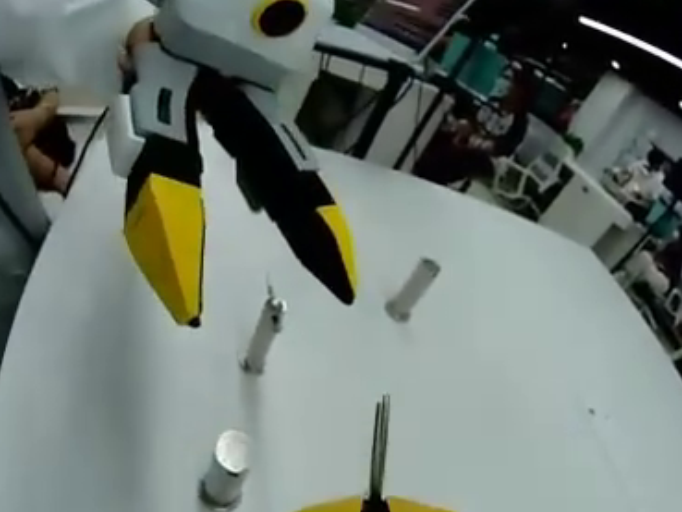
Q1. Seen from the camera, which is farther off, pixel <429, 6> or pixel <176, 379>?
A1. Pixel <429, 6>

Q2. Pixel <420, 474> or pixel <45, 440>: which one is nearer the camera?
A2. Pixel <45, 440>

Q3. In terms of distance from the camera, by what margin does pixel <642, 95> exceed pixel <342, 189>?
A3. 141.2 inches

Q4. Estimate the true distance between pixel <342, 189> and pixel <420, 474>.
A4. 15.1 inches

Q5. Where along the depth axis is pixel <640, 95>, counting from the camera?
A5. 163.1 inches

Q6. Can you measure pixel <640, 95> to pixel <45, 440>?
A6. 256.5 inches

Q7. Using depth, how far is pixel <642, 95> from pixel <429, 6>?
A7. 227.2 inches

